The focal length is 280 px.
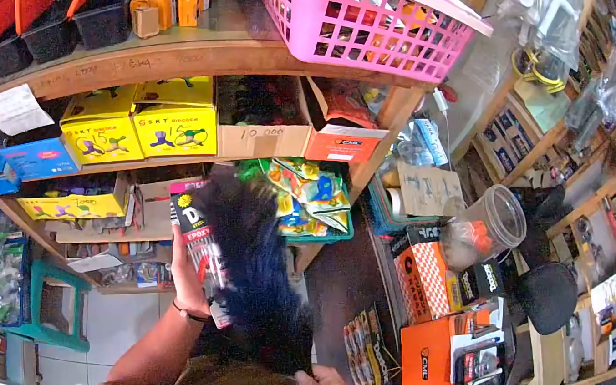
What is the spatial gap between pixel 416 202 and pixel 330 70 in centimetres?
41.2

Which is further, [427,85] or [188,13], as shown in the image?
[427,85]

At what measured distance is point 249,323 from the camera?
336 mm

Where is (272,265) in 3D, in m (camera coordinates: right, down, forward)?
(-0.044, 0.092, 0.345)

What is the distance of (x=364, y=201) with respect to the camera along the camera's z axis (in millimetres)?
805

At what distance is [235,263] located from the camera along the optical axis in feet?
1.085

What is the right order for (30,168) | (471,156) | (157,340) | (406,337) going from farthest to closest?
(471,156)
(406,337)
(30,168)
(157,340)

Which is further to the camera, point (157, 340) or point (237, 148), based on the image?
point (237, 148)

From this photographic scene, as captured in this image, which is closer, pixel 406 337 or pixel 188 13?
pixel 188 13

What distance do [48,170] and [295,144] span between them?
541 millimetres

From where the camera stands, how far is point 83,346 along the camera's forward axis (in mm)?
865

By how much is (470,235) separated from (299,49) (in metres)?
0.597

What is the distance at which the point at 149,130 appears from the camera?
0.448 metres

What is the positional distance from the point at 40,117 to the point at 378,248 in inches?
32.49

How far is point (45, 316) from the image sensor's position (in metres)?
0.695

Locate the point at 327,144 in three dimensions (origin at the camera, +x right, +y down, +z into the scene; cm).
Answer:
(4.2, -9.9, 57.5)

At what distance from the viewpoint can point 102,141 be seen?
0.419 meters

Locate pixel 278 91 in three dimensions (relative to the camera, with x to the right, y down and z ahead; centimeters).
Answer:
(-6.4, -25.6, 67.2)

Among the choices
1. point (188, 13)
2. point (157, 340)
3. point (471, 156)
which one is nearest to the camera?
point (157, 340)

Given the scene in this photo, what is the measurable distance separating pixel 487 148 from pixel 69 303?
7.171 feet

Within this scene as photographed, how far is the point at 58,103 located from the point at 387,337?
0.924 metres

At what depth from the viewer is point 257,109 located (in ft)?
2.033

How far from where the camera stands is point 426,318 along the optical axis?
1.910 feet
